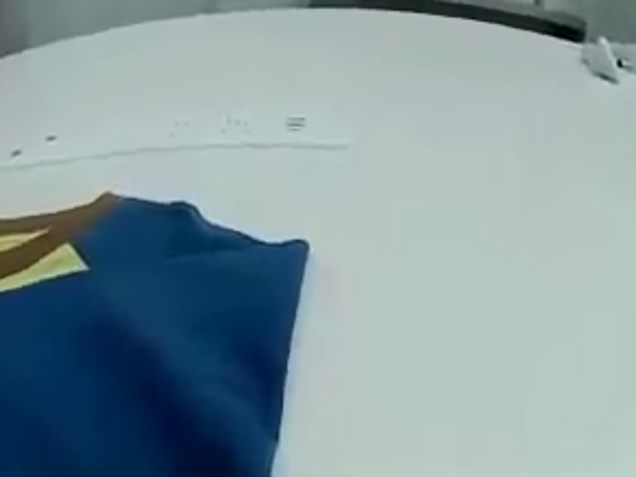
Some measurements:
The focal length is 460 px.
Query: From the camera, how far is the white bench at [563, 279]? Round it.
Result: The white bench at [563, 279] lies at roughly 20 cm from the camera.
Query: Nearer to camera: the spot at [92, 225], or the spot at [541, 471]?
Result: In the comparison between the spot at [92, 225] and the spot at [541, 471], the closer to the camera is the spot at [541, 471].
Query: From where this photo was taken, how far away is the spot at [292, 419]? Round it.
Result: The range from the camera to the spot at [292, 419] is 14 cm.
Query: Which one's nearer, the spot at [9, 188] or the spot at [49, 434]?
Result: Of the two, the spot at [9, 188] and the spot at [49, 434], the one nearest the camera is the spot at [49, 434].
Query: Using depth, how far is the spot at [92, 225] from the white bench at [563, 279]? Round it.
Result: As the crow flies, the spot at [92, 225] to the white bench at [563, 279] is 23 cm.
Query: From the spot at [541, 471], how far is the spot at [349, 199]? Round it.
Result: The distance separating the spot at [541, 471] and the spot at [349, 199] is roughly 16 cm.
